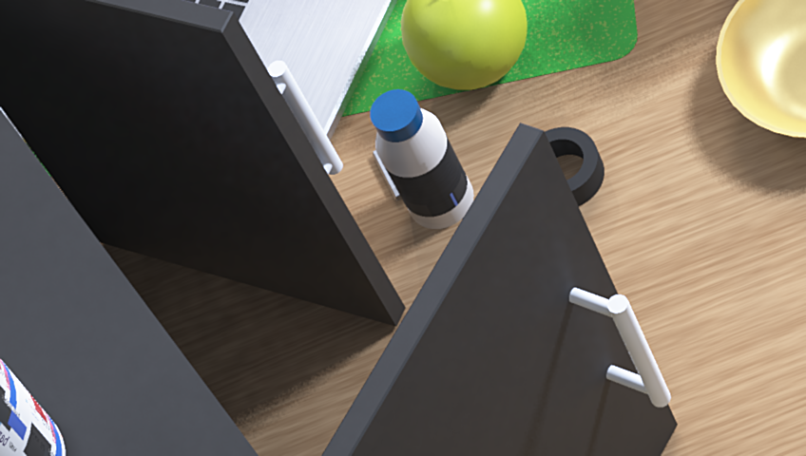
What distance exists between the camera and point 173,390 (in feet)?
4.719

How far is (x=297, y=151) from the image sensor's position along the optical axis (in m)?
1.650

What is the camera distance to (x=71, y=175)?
1827 mm

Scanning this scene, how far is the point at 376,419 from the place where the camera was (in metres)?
1.402

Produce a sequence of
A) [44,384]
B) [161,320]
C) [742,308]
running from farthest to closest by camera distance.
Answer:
[161,320] → [742,308] → [44,384]

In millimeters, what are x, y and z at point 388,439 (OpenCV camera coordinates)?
(-7, 103, 1418)

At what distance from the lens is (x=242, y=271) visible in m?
1.845

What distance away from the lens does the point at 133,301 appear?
147.3cm

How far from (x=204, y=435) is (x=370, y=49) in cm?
55.6

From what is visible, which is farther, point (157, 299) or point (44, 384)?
point (157, 299)

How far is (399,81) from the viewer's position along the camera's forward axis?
75.32 inches

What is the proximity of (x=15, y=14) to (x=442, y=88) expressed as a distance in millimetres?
355

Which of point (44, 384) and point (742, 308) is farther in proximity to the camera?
point (742, 308)

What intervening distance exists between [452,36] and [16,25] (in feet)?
1.010

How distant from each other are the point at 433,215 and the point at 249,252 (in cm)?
11.9

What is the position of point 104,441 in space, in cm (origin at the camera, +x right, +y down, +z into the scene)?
(-14.7, 10.5, 143.5)

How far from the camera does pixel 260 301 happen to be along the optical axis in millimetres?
1856

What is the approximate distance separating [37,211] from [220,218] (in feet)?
0.896

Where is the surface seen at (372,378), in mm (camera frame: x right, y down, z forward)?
(-15, 73, 1409)

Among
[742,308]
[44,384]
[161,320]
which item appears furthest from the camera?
[161,320]

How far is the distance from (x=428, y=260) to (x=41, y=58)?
0.296 metres

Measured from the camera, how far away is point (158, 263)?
189.4 centimetres
